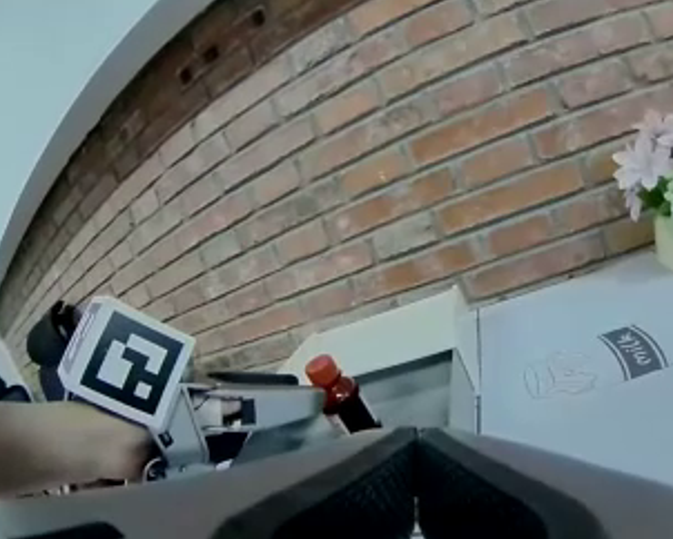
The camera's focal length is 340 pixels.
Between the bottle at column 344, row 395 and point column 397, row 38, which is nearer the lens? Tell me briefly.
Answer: Closer: the bottle at column 344, row 395
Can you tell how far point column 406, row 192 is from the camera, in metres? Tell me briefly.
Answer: Approximately 0.527 m.
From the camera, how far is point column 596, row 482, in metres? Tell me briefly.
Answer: About 0.057 m from the camera.
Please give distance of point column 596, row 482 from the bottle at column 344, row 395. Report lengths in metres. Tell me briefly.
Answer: Best guess: 0.280 m.
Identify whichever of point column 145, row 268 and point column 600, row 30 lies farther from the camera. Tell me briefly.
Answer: Point column 145, row 268 is deeper.
